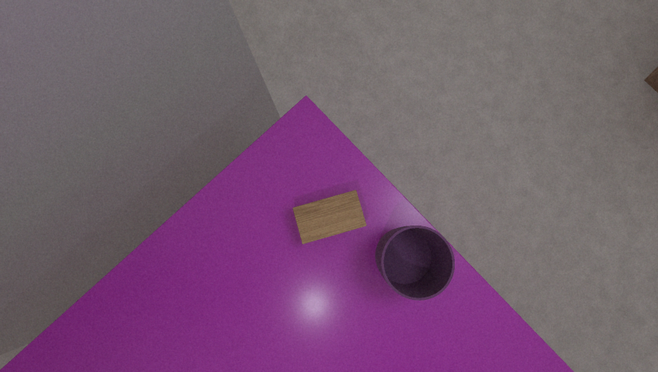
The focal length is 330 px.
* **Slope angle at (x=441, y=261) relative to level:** 88°
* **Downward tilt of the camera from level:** 84°
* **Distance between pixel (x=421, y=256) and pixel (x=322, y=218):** 24.0cm
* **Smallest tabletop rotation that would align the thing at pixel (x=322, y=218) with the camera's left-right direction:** 16°
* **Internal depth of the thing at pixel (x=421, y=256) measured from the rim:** 11.4cm
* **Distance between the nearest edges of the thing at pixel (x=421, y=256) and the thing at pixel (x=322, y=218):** 4.3cm
